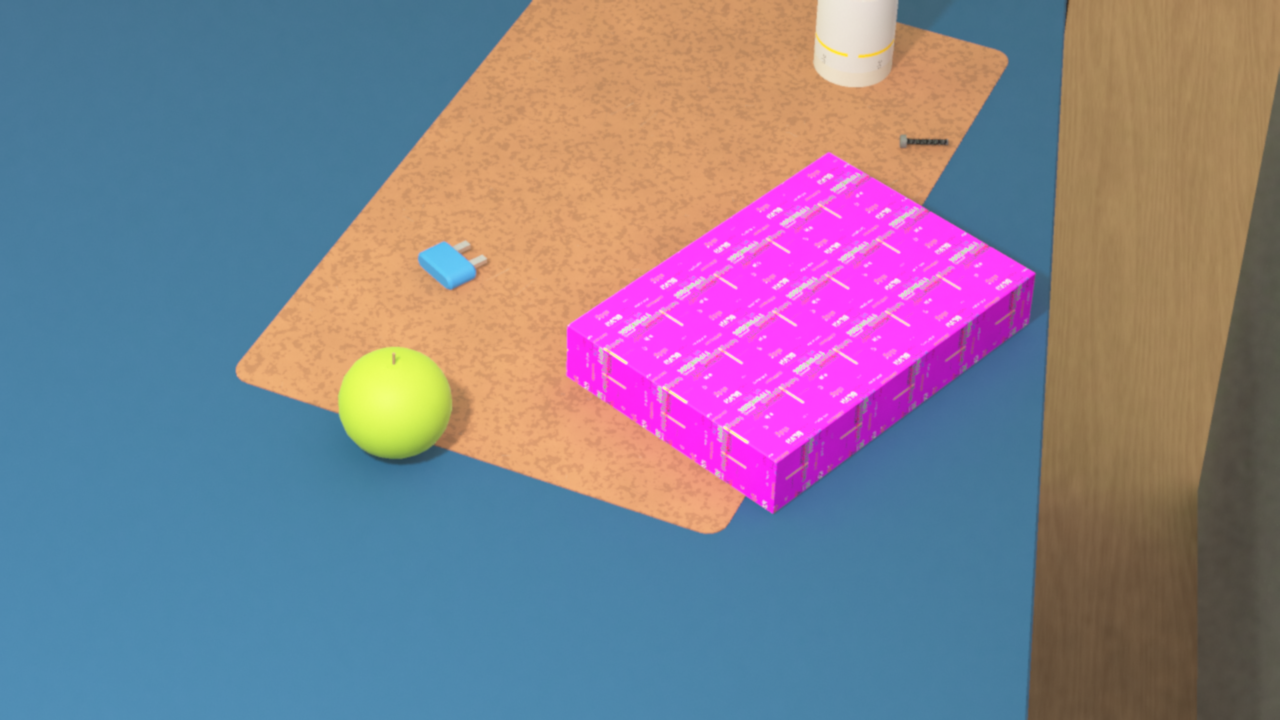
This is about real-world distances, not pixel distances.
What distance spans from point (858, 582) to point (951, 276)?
29.4 centimetres

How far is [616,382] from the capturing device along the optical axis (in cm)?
246.7

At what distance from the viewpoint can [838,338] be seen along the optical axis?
97.38 inches

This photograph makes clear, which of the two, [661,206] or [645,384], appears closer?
[645,384]

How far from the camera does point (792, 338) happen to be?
8.111 ft

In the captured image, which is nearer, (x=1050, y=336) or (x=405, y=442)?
(x=405, y=442)

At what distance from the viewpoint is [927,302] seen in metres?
2.507

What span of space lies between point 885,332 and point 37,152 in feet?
2.395

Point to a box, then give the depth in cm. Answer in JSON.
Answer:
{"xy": [799, 329], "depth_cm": 248.0}

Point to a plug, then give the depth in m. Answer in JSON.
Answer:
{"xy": [450, 264], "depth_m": 2.584}

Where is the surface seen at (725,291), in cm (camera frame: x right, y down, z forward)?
(6.5, -5.2, 251.0)

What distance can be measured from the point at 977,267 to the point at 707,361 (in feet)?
0.786

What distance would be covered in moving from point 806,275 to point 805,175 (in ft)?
0.404

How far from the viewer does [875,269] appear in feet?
8.316

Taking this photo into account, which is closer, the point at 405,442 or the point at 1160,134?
the point at 405,442

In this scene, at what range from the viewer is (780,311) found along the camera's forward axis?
2495 mm

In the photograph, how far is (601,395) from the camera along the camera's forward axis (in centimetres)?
249.0

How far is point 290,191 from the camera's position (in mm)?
2672

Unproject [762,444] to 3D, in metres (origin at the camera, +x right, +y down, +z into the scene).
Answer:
(0.089, 0.061, 2.385)
